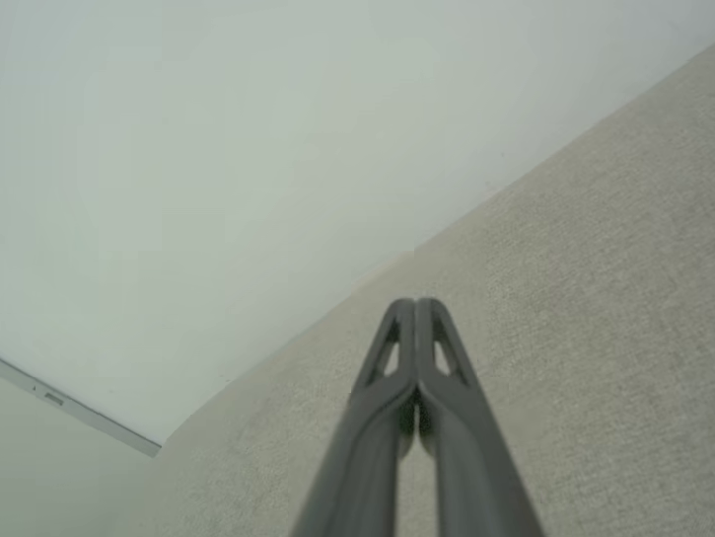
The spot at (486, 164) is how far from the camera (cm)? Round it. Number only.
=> 61
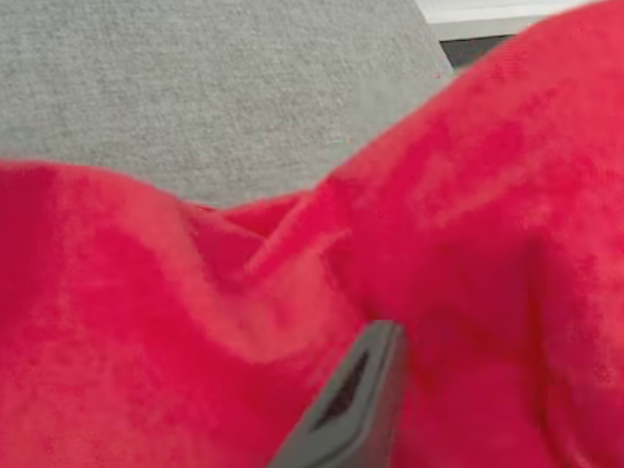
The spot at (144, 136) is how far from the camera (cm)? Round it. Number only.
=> 18
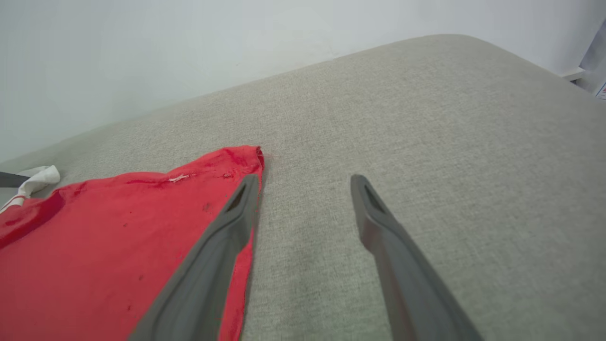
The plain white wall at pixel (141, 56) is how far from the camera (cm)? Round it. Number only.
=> 47
